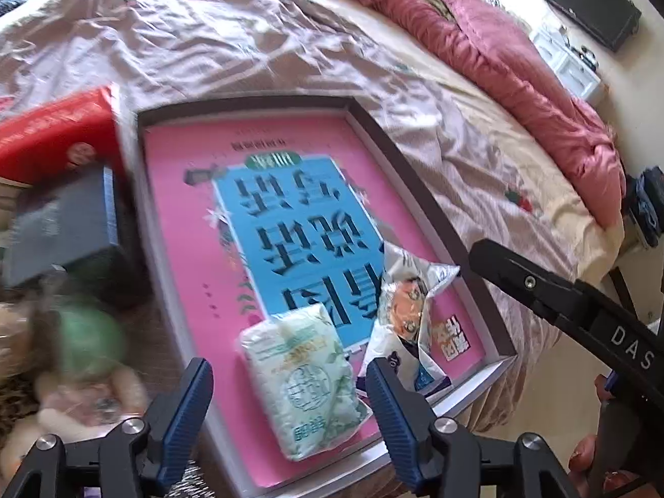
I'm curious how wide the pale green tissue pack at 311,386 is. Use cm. 5.1 cm
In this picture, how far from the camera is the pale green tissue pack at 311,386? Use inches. 6.3 in
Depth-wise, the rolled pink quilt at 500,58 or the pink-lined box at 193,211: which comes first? The pink-lined box
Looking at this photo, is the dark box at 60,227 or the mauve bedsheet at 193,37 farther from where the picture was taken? The mauve bedsheet
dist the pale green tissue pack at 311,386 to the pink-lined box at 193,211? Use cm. 14.6 cm
